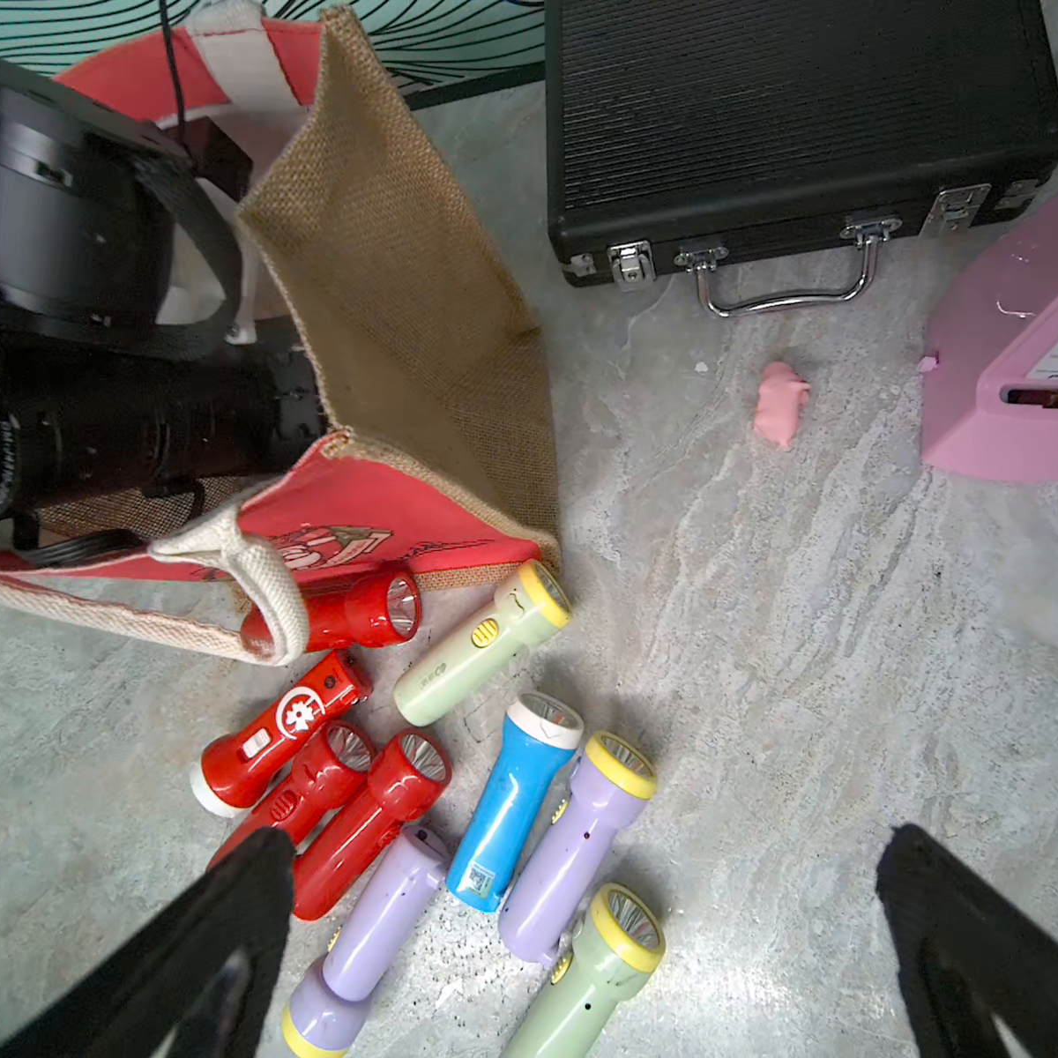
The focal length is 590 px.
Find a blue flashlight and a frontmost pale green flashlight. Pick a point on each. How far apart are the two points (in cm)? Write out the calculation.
Blue flashlight: at (543, 725), depth ~ 34.5 cm
Frontmost pale green flashlight: at (607, 964), depth ~ 31.8 cm
Offset in the image plane ~ 11.6 cm
Depth offset = 34.5 - 31.8 = 2.7 cm
Total distance = sqrt(offset in the image plane**2 + depth offset**2) = sqrt(11.6**2 + 2.7**2) = 11.9 cm
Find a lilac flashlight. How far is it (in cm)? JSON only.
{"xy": [614, 780], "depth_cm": 33.3}
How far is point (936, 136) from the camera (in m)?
0.346
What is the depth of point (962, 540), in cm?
35.9
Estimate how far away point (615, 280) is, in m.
0.415
